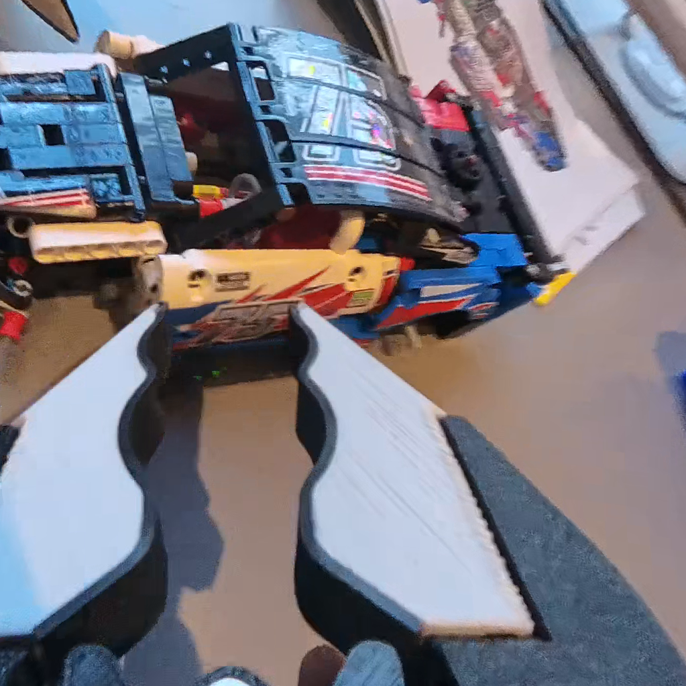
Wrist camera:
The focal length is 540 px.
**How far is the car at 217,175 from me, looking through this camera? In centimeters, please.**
19

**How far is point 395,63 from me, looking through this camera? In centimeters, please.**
34

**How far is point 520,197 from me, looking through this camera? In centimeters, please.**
29

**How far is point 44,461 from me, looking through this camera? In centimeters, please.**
8

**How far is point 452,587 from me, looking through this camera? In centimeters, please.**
7

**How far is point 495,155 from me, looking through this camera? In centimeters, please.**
29

